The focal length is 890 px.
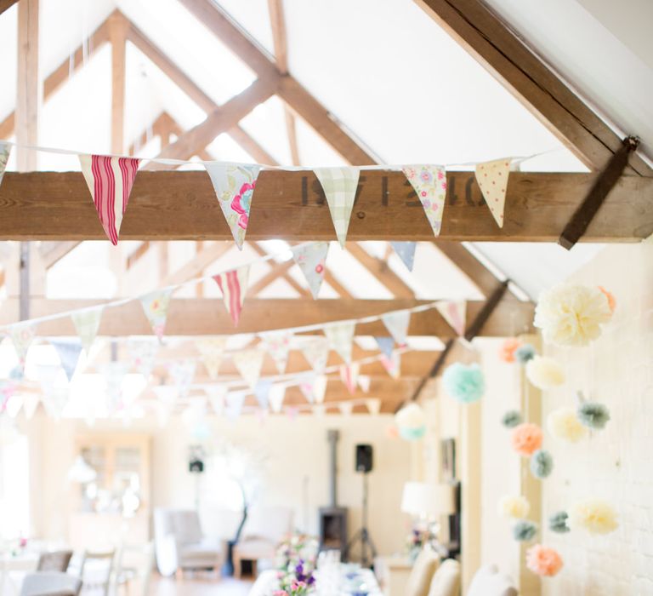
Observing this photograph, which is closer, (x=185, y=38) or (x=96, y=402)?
(x=185, y=38)

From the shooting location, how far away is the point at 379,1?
14.1 feet

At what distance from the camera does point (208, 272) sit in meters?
12.8

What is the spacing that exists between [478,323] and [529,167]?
1866mm

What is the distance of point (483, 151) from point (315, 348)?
2.52 metres

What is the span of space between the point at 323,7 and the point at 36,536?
35.9 feet

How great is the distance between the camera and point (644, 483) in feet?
13.3

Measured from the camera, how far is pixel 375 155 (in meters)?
6.43

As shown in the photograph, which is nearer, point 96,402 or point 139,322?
point 139,322

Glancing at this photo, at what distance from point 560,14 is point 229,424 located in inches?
467

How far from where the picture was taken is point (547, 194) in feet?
12.6

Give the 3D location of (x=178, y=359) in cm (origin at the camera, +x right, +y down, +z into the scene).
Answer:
(-135, 56, 812)

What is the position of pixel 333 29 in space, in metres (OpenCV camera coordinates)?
(0.04, -1.47, 4.89)

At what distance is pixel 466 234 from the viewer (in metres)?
3.80

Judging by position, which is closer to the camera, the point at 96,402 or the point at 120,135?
the point at 120,135

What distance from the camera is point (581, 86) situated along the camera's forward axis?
377 cm

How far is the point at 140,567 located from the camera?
1227cm

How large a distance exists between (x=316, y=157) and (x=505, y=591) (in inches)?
149

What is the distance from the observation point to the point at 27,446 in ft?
44.0

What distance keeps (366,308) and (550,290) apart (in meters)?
2.47

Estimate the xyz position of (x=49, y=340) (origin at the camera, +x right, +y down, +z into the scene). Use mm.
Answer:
(-1936, 294, 6227)

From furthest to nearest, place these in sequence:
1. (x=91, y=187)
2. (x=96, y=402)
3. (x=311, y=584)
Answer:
1. (x=96, y=402)
2. (x=311, y=584)
3. (x=91, y=187)

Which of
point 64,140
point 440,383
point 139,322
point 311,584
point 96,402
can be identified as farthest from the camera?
point 96,402
